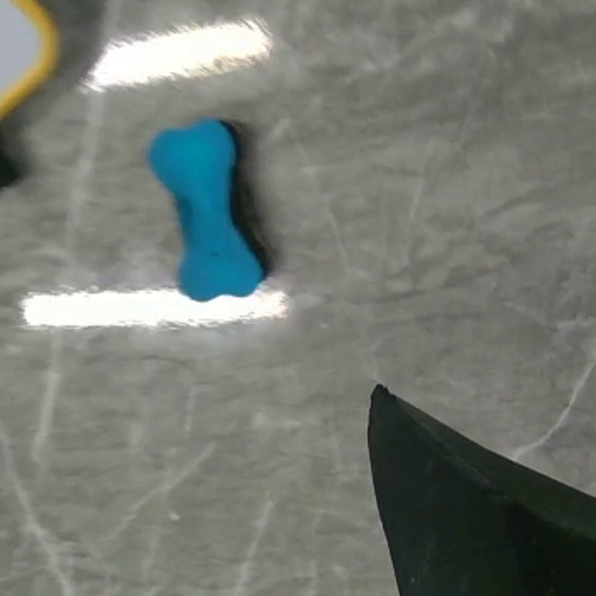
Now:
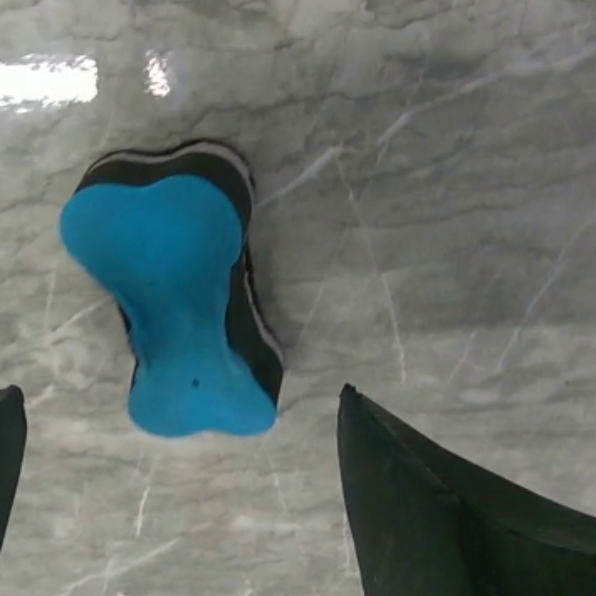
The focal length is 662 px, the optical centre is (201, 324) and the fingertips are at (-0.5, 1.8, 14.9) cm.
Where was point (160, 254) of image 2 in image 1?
[195, 166]
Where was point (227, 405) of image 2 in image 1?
[232, 269]
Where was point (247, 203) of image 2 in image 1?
[243, 141]
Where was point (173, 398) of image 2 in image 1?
[202, 267]
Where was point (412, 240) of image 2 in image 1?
[335, 172]
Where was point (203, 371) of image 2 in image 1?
[218, 244]
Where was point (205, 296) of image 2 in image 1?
[218, 189]
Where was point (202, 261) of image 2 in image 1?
[216, 167]
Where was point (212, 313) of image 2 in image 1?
[221, 199]
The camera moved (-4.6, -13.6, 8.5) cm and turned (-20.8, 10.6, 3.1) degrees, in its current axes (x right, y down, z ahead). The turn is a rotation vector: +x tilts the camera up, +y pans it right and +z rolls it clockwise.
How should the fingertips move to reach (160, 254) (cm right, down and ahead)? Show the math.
In image 1: (195, 166)
Lens distortion: small
With the camera's turn undone = (195, 166) rotated by (20.8, -10.6, -3.1) degrees = (39, -130)
Shift in y = -130 - 254 = -384 px
Pixels from centre = -130 - 324 = -454 px
Depth = (focal length · move down - pixels from centre · move ahead) / shift = (662 · (-13.6) - (-454) · 8.5) / (-384) = (-9003.2 - (-3859)) / (-384) = -5144.2 / (-384) = 13.4 cm
Right of the camera = (x - centre x) · depth / focal length = (160 - 201) · 13.4 / 662 = -0.8 cm
Down from the camera = (y - centre y) · depth / focal length = (254 - 324) · 13.4 / 662 = -1.4 cm
From the fingertips = (right, down, depth) - fingertips = (-0.8, -1.4, 13.4) - (-0.5, 1.8, 14.9) = (-0.3, -3.2, -1.5) cm
Between the fingers? no
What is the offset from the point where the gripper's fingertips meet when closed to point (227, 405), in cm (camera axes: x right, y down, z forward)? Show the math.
In image 1: (232, 269)
Lens distortion: small
With the camera's turn undone = (232, 269) rotated by (20.8, -10.6, -3.1) degrees = (94, 7)
Shift in y = 7 - 405 = -398 px
Pixels from centre = 7 - 324 = -317 px
Depth = (focal length · move down - pixels from centre · move ahead) / shift = (662 · (-13.6) - (-317) · 8.5) / (-398) = (-9003.2 - (-2694.5)) / (-398) = -6308.7 / (-398) = 15.9 cm
Right of the camera = (x - centre x) · depth / focal length = (227 - 201) · 15.9 / 662 = 0.6 cm
Down from the camera = (y - centre y) · depth / focal length = (405 - 324) · 15.9 / 662 = 1.9 cm
From the fingertips = (right, down, depth) - fingertips = (0.6, 1.9, 15.9) - (-0.5, 1.8, 14.9) = (1.1, 0.1, 1.0) cm
Between the fingers? maybe
